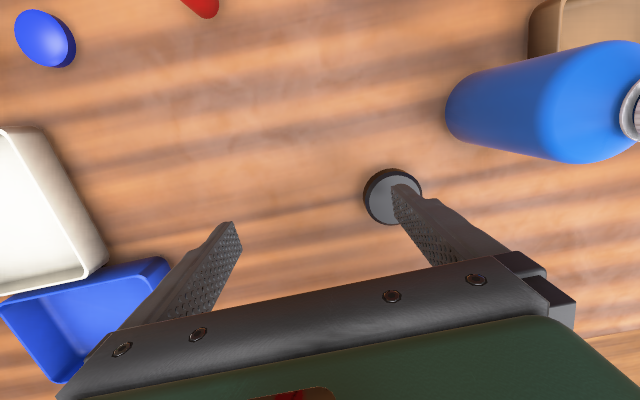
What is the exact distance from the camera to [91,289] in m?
0.262

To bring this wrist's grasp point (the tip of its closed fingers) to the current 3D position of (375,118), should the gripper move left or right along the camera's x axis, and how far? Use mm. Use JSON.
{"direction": "right", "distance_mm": 50}

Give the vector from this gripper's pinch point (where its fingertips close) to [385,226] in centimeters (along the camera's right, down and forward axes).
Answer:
(6.6, 1.2, 6.5)

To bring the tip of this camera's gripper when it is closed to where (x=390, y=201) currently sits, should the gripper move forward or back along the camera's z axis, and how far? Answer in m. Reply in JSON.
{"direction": "forward", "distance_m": 0.041}

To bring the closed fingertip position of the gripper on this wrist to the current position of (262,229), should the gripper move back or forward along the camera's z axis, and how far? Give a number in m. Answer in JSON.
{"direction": "forward", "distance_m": 0.063}

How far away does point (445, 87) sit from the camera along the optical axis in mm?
212

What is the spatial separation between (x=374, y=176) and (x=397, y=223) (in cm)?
4.6

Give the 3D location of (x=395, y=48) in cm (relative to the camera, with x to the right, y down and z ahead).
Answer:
(5.8, -11.6, 20.2)

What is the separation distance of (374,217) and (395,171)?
43mm

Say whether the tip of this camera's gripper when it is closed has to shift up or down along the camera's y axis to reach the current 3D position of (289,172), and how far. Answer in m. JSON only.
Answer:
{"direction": "up", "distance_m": 0.037}

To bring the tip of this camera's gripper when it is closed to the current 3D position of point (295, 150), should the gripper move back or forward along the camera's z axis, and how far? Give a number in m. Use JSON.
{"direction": "forward", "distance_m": 0.040}

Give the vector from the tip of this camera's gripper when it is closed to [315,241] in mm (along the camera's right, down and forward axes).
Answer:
(0, 27, 68)

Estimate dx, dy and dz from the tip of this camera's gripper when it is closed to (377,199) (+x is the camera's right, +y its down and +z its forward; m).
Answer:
(0.053, -0.014, 0.040)

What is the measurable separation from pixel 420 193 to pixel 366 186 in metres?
0.046

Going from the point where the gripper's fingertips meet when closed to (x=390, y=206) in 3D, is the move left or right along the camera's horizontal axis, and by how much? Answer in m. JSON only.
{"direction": "right", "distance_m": 0.065}

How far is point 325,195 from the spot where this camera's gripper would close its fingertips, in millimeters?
57

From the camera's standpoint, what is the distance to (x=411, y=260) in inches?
10.33

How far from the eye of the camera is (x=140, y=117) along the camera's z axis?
0.214 metres

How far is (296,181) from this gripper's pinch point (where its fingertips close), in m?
0.060

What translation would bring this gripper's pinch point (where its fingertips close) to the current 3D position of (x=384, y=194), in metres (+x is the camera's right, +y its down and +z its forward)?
(0.059, -0.018, 0.039)
